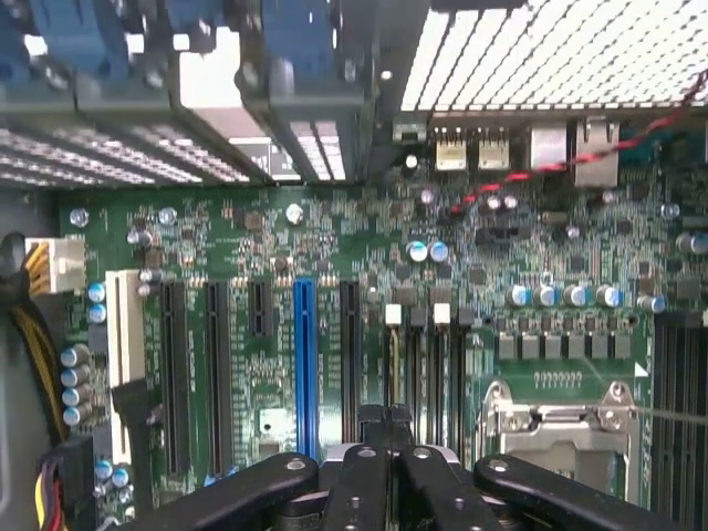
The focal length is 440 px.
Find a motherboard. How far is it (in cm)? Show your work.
Location: (273, 310)
Edges: (88, 349), (654, 334)
Apparent size = √((654 − 88)² + (349 − 334)²) = 566 px
True size ≈ 26.5 cm
Distance = focal length × true size ÷ apparent size = 440 × 26.5 ÷ 566 = 20.6 cm
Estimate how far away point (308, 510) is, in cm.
8.8
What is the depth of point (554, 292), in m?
0.196
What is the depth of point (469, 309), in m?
0.185
